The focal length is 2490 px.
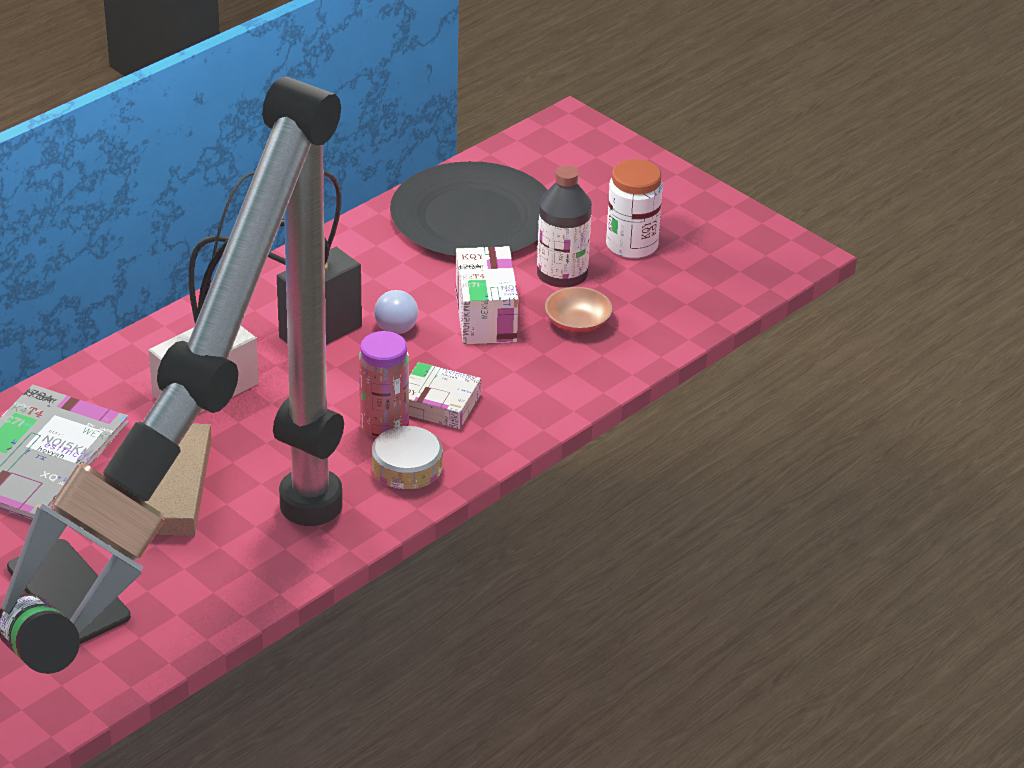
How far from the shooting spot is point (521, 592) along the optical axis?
414.5 centimetres

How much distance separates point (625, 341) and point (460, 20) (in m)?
2.488

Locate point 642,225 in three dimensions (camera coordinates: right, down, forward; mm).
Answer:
(173, -210, 3302)

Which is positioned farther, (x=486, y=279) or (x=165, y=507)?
(x=486, y=279)

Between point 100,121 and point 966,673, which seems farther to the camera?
point 966,673

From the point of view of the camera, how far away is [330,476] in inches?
115.43

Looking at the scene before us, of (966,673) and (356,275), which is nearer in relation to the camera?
(356,275)

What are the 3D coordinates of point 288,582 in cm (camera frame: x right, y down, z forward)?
(-25.5, 22.7, 284.1)

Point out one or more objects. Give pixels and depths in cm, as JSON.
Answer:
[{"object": "bottle", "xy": [39, 634], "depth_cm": 241.7}, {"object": "book", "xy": [49, 445], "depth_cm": 299.9}]

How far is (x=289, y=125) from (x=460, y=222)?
2.740 ft

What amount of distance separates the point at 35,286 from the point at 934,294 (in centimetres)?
203.6

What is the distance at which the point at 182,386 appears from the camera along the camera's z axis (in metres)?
2.509

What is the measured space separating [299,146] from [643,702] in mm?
1634

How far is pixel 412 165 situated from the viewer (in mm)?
3873

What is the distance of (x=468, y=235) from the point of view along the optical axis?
3366 mm

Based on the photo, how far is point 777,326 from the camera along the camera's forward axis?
472.3 centimetres

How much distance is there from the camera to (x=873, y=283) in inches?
190.43

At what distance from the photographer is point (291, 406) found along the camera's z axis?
2.829 meters
